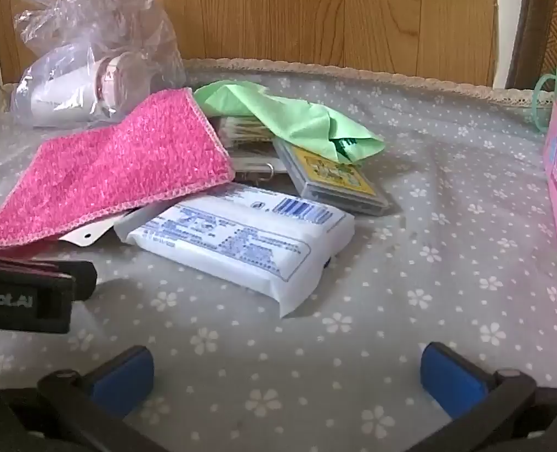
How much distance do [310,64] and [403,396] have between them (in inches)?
17.77

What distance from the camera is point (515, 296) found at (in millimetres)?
150

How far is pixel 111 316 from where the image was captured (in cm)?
14.9

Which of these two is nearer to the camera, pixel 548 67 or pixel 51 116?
pixel 548 67

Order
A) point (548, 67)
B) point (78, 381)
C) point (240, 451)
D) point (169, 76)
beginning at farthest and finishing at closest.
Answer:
point (169, 76) → point (548, 67) → point (240, 451) → point (78, 381)

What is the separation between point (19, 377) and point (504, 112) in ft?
1.629

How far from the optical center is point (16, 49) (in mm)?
530

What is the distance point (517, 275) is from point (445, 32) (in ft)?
1.278

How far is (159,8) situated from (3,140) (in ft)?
0.866

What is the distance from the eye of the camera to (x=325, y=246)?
0.177 meters

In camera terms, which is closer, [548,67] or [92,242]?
[92,242]

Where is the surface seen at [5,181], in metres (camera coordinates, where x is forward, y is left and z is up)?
(0.275, 0.223, 0.039)

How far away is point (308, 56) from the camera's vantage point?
0.485 m

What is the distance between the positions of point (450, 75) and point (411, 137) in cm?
20.6

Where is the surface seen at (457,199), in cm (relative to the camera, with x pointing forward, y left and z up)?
(22.5, -10.6, 1.7)

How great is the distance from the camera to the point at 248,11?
1.517 ft

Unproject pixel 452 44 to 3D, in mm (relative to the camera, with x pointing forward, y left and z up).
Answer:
(437, -215, 231)

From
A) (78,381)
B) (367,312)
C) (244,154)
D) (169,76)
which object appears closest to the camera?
(78,381)

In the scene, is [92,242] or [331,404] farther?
[92,242]

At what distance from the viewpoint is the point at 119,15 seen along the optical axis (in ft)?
1.476

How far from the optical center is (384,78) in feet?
1.531

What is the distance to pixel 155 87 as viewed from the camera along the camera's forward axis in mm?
485

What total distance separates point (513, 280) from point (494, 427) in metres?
0.120
